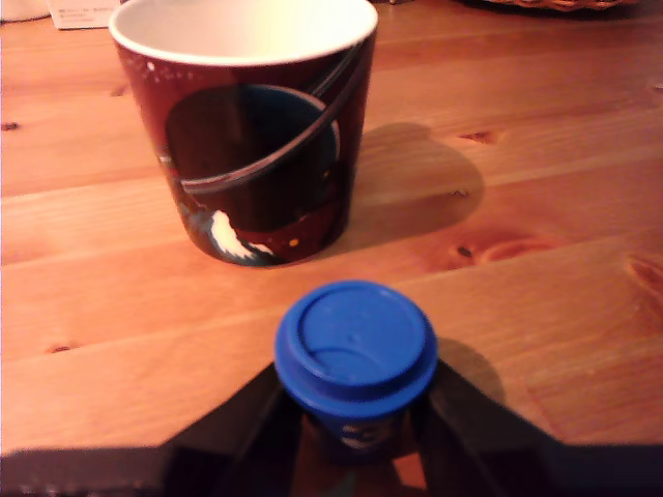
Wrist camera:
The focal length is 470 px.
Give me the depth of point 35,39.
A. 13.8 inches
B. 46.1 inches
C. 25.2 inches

A

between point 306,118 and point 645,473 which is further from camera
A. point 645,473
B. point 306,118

B

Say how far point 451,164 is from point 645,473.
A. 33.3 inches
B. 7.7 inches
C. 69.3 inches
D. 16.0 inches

B

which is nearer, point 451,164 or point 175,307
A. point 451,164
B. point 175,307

B

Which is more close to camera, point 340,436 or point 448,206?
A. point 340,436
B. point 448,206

A

